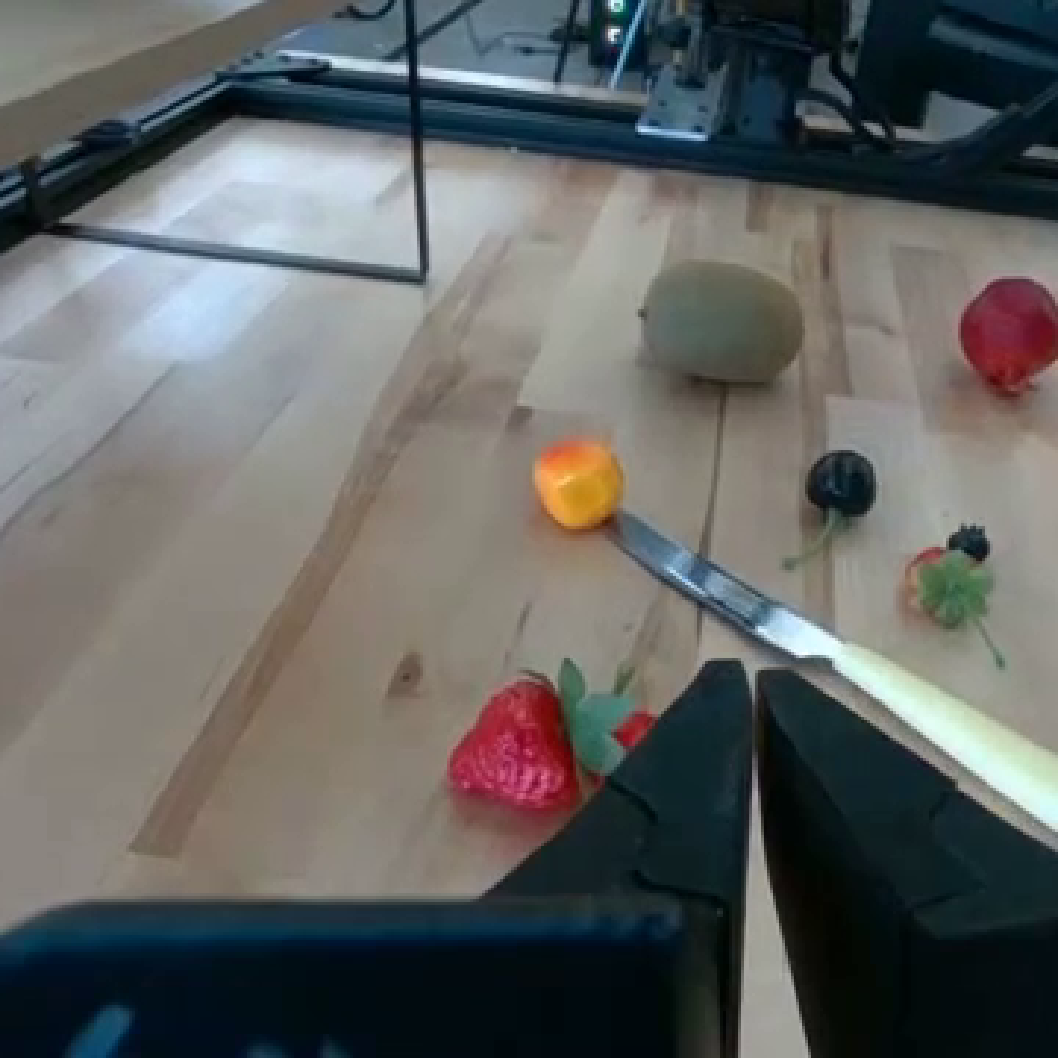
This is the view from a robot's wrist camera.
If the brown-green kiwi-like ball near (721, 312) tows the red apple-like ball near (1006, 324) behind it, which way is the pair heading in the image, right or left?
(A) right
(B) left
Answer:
B
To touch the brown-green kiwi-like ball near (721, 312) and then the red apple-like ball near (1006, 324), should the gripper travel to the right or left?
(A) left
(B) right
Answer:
B
